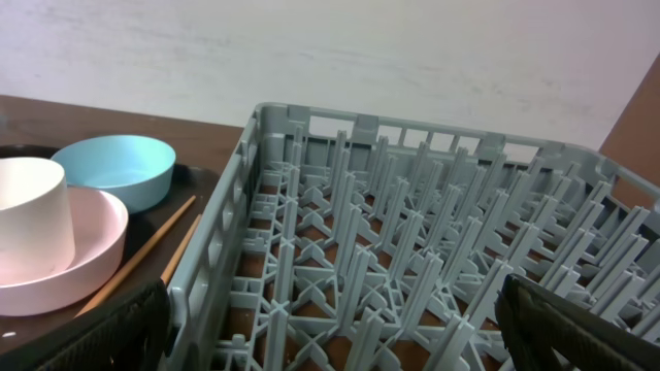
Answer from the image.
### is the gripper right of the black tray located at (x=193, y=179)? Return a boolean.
True

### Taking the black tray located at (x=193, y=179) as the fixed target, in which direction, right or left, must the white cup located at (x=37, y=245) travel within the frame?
right

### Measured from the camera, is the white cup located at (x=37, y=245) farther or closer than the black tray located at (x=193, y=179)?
closer

